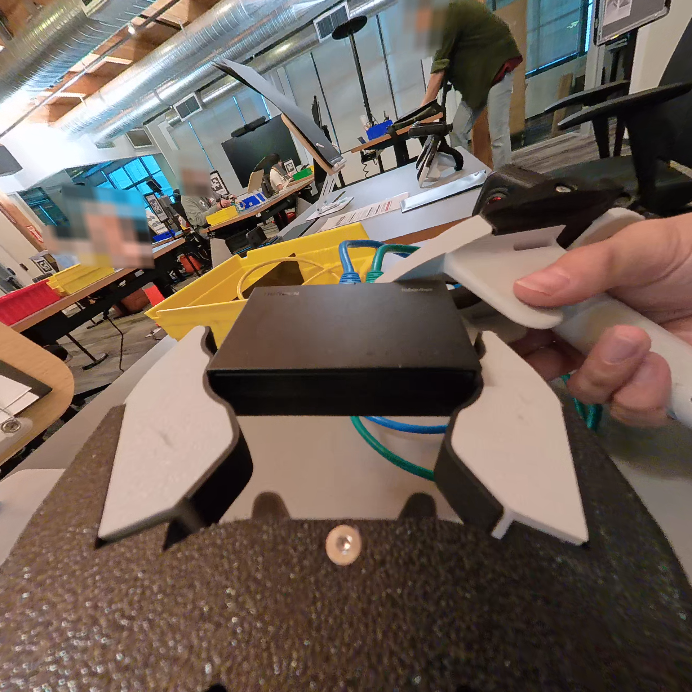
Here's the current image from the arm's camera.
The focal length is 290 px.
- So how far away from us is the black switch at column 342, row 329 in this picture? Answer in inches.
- ~3.9 inches
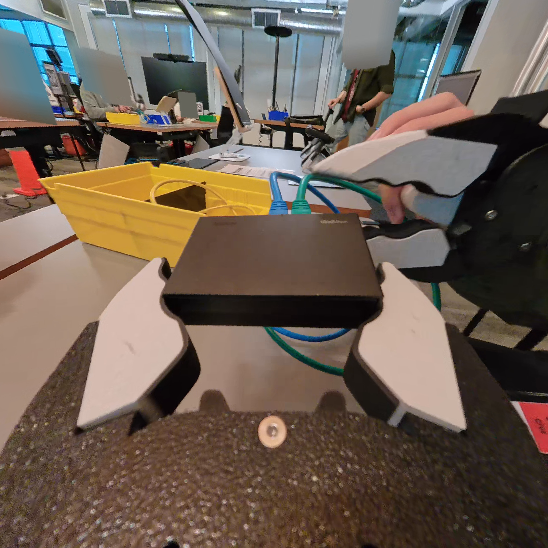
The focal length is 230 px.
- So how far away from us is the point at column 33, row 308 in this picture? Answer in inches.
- ~10.5 inches
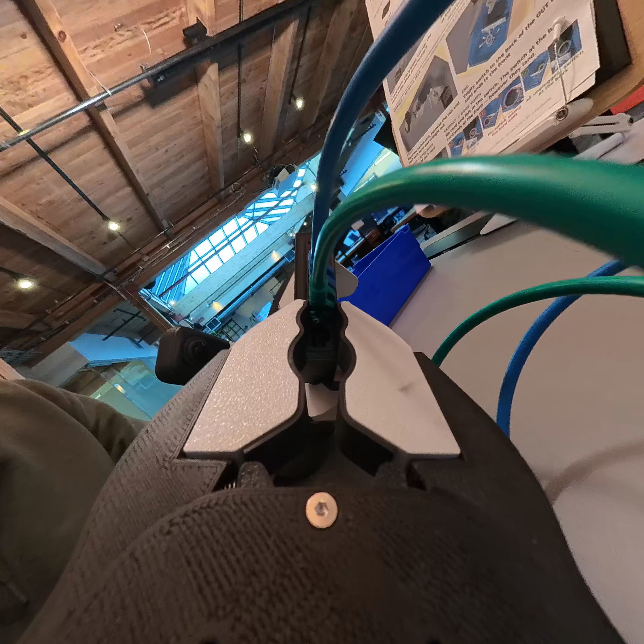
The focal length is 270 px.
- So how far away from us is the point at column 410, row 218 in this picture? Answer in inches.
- ~88.5 inches
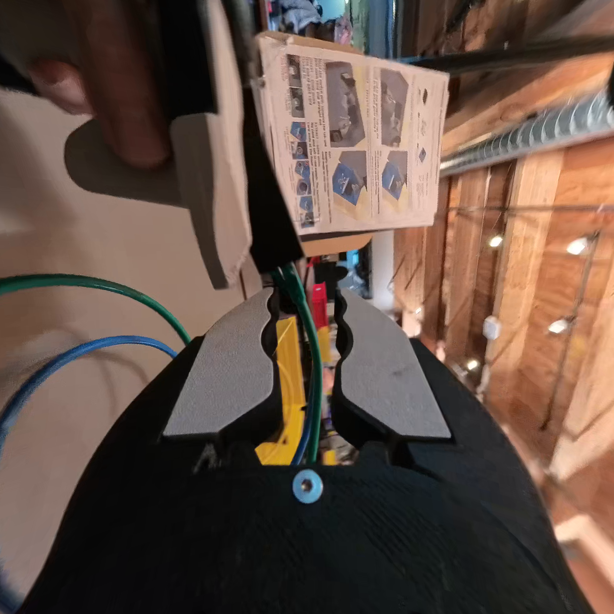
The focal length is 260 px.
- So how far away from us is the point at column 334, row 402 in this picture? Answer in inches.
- ~2.9 inches
